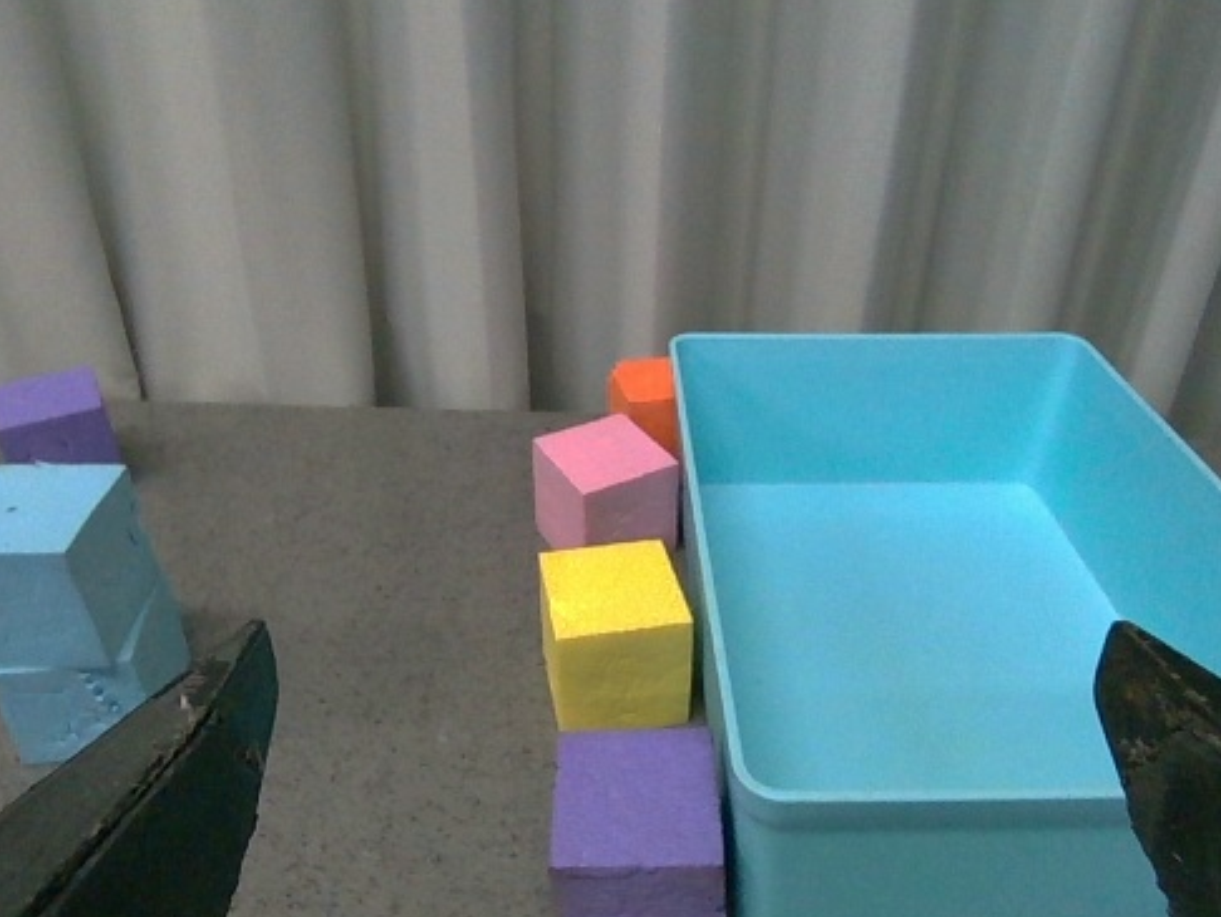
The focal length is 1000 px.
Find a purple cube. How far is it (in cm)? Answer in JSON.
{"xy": [636, 832], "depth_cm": 33.9}
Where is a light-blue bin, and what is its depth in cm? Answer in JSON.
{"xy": [925, 523], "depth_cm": 59.0}
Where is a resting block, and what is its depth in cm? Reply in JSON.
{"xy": [601, 481], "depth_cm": 52.0}
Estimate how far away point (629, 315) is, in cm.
70.3
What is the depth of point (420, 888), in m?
0.386
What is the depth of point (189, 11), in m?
0.576
